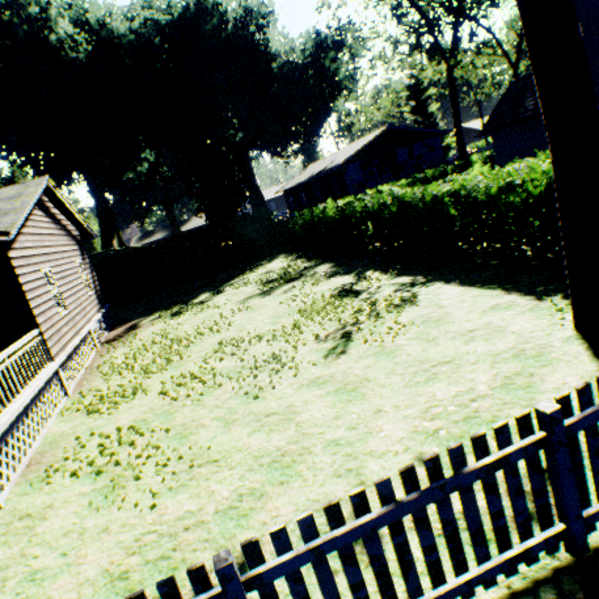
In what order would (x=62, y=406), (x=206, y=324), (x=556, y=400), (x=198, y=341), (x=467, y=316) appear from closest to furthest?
(x=556, y=400)
(x=467, y=316)
(x=62, y=406)
(x=198, y=341)
(x=206, y=324)

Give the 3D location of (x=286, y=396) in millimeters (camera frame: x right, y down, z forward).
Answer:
(-270, 1721, 7531)

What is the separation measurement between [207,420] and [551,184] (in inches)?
348

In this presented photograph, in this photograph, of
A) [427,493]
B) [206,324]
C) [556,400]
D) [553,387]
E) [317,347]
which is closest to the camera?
[427,493]

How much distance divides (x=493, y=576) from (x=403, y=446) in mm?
2064

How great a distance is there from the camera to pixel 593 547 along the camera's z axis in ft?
11.7

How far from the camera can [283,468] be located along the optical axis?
5.56 meters

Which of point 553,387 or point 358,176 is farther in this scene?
point 358,176

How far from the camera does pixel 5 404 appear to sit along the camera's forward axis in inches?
305

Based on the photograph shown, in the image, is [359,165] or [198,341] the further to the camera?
[359,165]

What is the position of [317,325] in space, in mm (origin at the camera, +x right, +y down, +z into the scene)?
(417, 667, 10885)

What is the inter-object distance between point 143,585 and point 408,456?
10.5 feet

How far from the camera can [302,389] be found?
25.0 feet

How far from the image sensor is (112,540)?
5.07 metres

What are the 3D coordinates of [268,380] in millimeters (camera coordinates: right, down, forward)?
(-655, 1590, 8259)

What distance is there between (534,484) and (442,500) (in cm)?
78

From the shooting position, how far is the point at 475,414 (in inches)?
221

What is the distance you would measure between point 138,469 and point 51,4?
4258 centimetres

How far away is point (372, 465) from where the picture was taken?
16.9ft

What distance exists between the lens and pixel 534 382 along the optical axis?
5.95 meters

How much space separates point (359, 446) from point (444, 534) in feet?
7.97

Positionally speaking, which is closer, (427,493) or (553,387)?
(427,493)

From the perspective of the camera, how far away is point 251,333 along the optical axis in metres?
11.9
